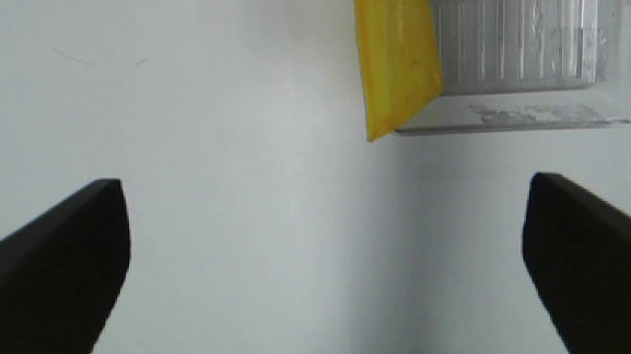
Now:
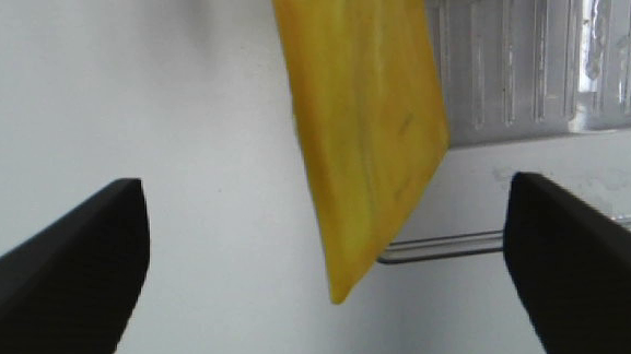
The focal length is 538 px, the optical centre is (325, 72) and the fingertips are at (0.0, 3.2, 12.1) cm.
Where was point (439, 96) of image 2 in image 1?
[436, 57]
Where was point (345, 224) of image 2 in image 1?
[377, 96]
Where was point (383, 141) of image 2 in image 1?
[399, 62]
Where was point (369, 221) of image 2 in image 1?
[389, 103]
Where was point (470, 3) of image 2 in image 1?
[457, 2]
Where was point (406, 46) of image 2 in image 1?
[416, 17]
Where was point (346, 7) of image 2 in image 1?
out of view
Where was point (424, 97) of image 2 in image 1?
[426, 52]
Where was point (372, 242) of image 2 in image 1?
[391, 116]
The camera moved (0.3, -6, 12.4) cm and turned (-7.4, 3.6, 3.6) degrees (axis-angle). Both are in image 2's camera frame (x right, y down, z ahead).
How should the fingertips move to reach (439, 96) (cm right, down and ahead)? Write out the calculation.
In image 1: (436, 57)
Lens distortion: small
With the camera's turn undone = (436, 57) rotated by (7.4, -3.6, -3.6) degrees = (399, -19)
Parallax in y = -19 - 96 = -115 px
Pixels from centre = -19 - 72 = -91 px
Depth = (focal length × move down - pixels from centre × move ahead) / parallax = (538 × (-6) - (-91) × 12.4) / (-115) = (-3228 - (-1128.4)) / (-115) = -2099.6 / (-115) = 18.3 cm
Right of the camera = (x - centre x) × depth / focal length = (439 - 325) × 18.3 / 538 = 3.9 cm
Down from the camera = (y - centre y) × depth / focal length = (96 - 72) × 18.3 / 538 = 0.8 cm
From the fingertips = (right, down, depth) - fingertips = (3.9, 0.8, 18.3) - (0.0, 3.2, 12.1) = (3.9, -2.4, 6.2) cm
If I closed now, would that point be between the fingertips? no
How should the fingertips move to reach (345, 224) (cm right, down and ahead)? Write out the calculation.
In image 1: (377, 96)
Lens distortion: small
With the camera's turn undone = (377, 96) rotated by (7.4, -3.6, -3.6) degrees = (342, 24)
Parallax in y = 24 - 224 = -200 px
Pixels from centre = 24 - 72 = -48 px
Depth = (focal length × move down - pixels from centre × move ahead) / parallax = (538 × (-6) - (-48) × 12.4) / (-200) = (-3228 - (-595.2)) / (-200) = -2632.8 / (-200) = 13.2 cm
Right of the camera = (x - centre x) × depth / focal length = (345 - 325) × 13.2 / 538 = 0.5 cm
Down from the camera = (y - centre y) × depth / focal length = (224 - 72) × 13.2 / 538 = 3.7 cm
From the fingertips = (right, down, depth) - fingertips = (0.5, 3.7, 13.2) - (0.0, 3.2, 12.1) = (0.5, 0.5, 1.1) cm
If I closed now, would that point be between the fingertips? maybe
